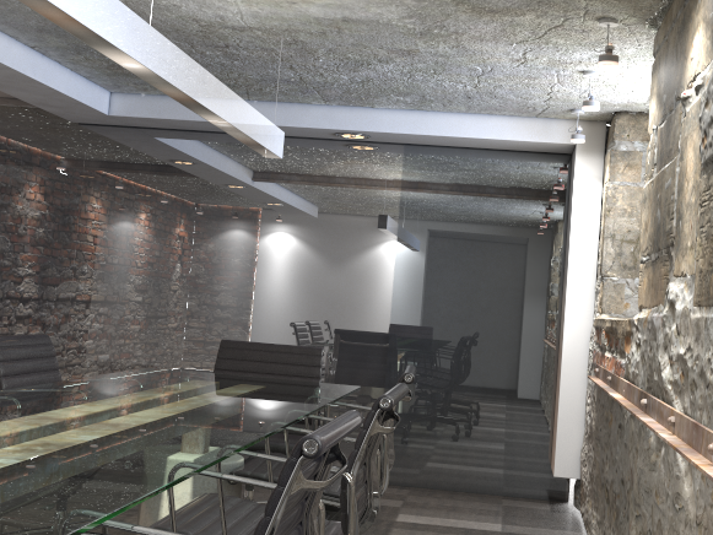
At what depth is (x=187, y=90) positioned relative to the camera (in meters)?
3.23

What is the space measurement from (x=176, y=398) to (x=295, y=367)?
56.3 inches

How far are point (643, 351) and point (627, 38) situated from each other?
1.29m

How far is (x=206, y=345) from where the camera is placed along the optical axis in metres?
6.62

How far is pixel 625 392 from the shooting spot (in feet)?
12.7

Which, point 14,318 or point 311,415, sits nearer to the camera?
point 311,415

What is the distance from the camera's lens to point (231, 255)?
662cm

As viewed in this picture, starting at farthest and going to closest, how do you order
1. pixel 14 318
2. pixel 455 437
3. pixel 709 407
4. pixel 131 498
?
pixel 14 318 → pixel 455 437 → pixel 709 407 → pixel 131 498

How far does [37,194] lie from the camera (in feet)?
22.4

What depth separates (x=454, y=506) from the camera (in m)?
5.89

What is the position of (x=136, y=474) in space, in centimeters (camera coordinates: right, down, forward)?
(-40, 38, 204)

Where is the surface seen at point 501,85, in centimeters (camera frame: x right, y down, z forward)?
(70, -88, 523)

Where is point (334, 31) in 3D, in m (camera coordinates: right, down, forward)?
(-0.09, -0.97, 4.44)

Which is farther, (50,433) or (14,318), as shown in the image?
(14,318)

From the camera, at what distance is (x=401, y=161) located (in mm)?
6502

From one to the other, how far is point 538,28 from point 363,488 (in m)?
1.99

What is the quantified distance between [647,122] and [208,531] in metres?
3.70

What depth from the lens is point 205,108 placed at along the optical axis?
346 cm

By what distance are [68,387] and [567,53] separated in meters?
2.39

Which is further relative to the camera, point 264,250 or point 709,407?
point 264,250

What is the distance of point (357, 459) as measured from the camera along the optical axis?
2.65 meters

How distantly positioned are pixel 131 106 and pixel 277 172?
37.1 inches

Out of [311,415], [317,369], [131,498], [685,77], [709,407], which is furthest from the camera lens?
[317,369]
